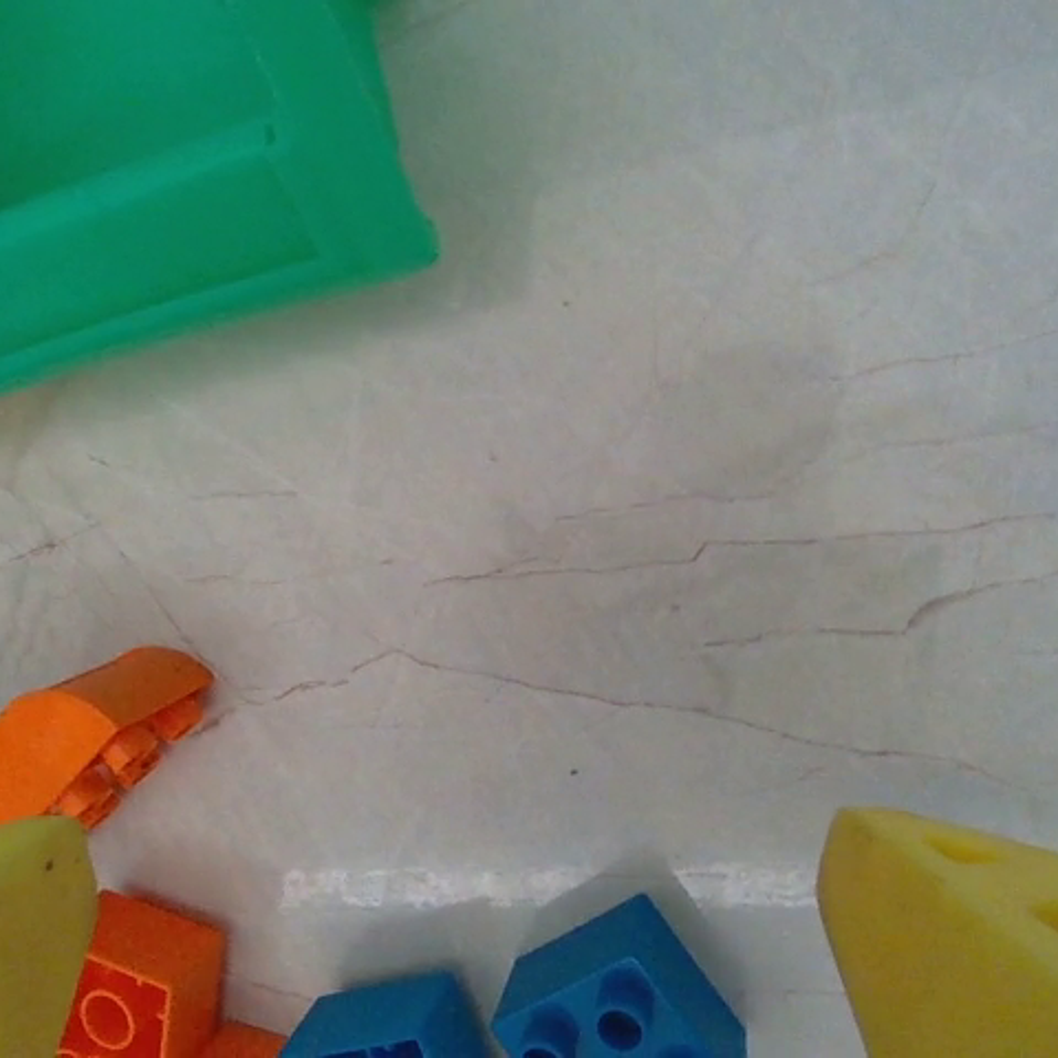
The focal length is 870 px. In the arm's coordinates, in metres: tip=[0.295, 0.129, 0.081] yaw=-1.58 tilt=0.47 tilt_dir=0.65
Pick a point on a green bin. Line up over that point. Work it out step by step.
Green bin: at (122, 245)
Going straight down, the gripper lands at: (565, 689)
Gap right in the picture ≈ -0.055 m
Gap up in the picture ≈ 0.073 m
Picture right, in the arm's axes = (cos(yaw), sin(yaw)) = (cos(-1.58), sin(-1.58)) = (-0.009, -1.000)
Picture up, in the arm's axes = (-sin(yaw), cos(yaw)) = (1.000, -0.009)
Move = gap right × picture right + gap up × picture up = -0.055 × (-0.009, -1.000) + 0.073 × (1.000, -0.009) = (0.073, 0.054) m
Goal = tip + move = (0.295, 0.129) + (0.073, 0.054) = (0.368, 0.183) m
Length of the move = √(0.073² + 0.054²) = 0.091 m
Lined up to begin with (within 0.02 m)? 0.091 ≥ 0.02, so no
